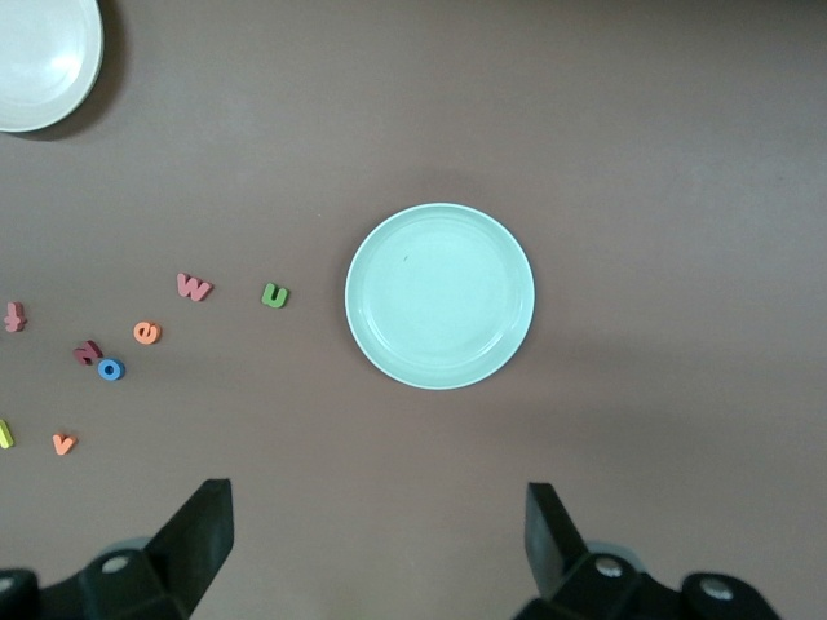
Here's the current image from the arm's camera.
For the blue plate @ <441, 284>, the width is 19.9 centimetres.
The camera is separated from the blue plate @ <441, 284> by 54.4 centimetres.
